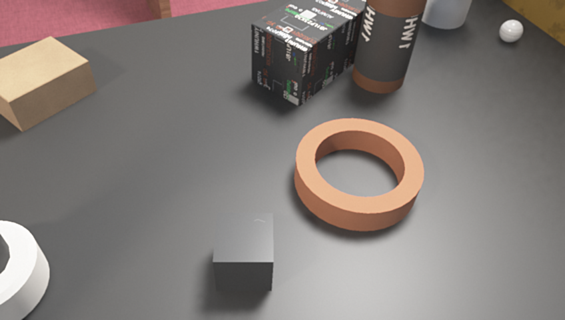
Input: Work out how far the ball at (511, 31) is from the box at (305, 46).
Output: 28.2 centimetres
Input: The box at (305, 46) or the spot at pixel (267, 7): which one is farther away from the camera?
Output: the spot at pixel (267, 7)
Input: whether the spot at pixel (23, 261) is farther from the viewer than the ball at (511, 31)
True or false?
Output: false
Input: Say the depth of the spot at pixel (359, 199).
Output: 37.4 centimetres
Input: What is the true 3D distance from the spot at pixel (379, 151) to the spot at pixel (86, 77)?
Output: 28.9 centimetres
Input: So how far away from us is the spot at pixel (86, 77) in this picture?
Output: 46.5 centimetres
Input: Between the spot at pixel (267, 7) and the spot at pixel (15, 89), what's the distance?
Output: 31.5 centimetres
